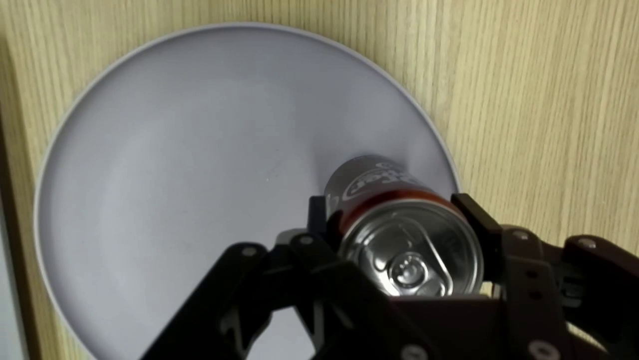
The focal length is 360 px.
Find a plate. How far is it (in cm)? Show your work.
Location: (213, 128)
Edges: (38, 254), (386, 73)
Size in pixels = sqrt((386 - 38)^2 + (254 - 73)^2) = 392 px
Actual size: about 24.1 cm
Distance = focal length * actual size / size in pixels = 360 * 24.1 / 392 = 22.1 cm
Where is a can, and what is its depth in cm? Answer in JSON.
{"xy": [409, 243], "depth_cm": 13.6}
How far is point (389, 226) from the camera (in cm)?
13.5
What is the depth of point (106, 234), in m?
0.238
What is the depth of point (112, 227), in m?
0.237
